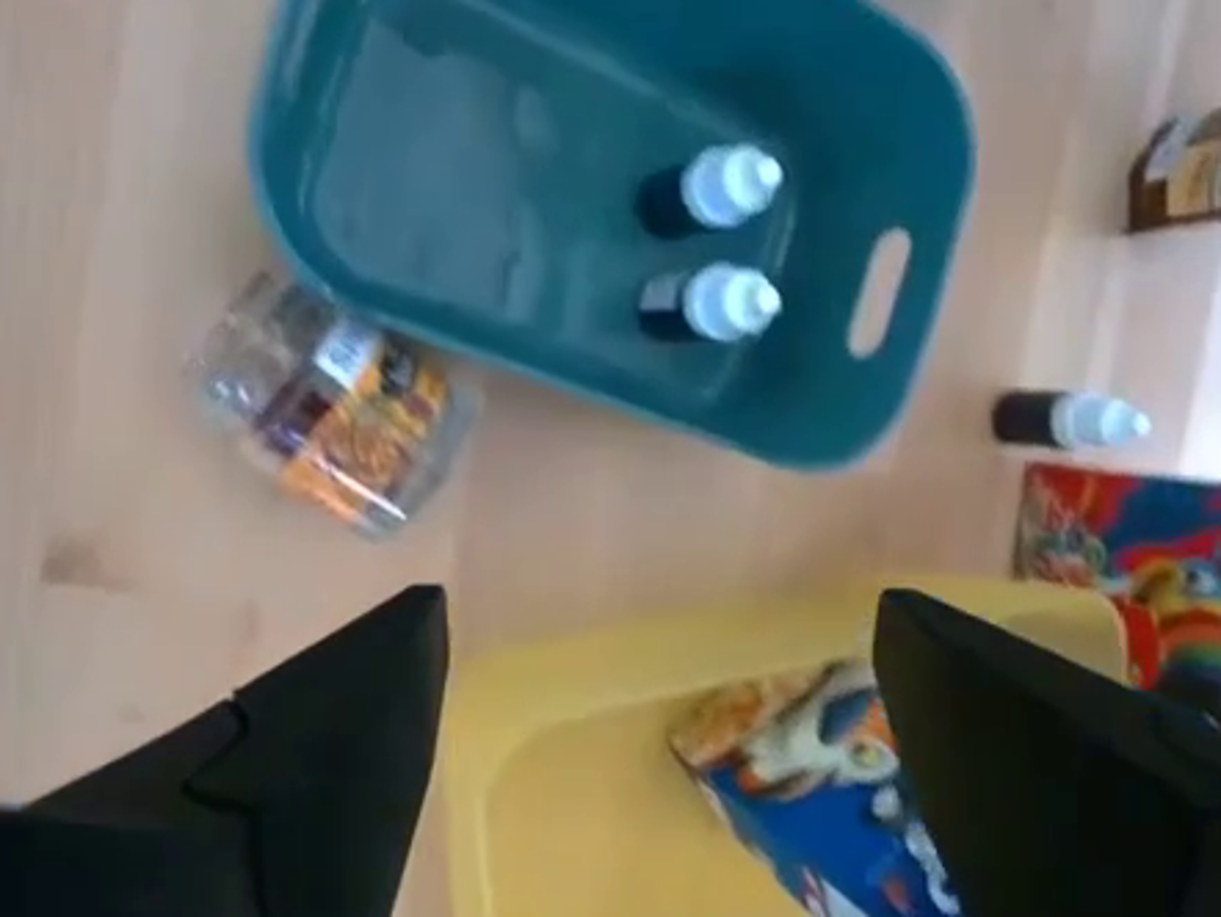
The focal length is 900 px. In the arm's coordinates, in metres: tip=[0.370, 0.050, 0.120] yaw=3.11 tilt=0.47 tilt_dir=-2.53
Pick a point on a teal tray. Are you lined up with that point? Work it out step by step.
Teal tray: pixel (868, 150)
Where the gripper would land: (434, 504)
Offset right in the picture ≈ 0.106 m
Offset up in the picture ≈ 0.092 m
Picture right, in the arm's axes = (cos(yaw), sin(yaw)) = (cos(3.11), sin(3.11)) = (-1.000, 0.032)
Picture up, in the arm's axes = (-sin(yaw), cos(yaw)) = (-0.032, -1.000)
Move = offset right × picture right + offset up × picture up = 0.106 × (-1.000, 0.032) + 0.092 × (-0.032, -1.000) = (-0.109, -0.089) m
Goal = tip + move = (0.370, 0.050) + (-0.109, -0.089) = (0.261, -0.039) m
Distance to move = √((-0.109)² + (-0.089)²) = 0.141 m
Lined up (within 0.02 m)? 0.141 ≥ 0.02, so no
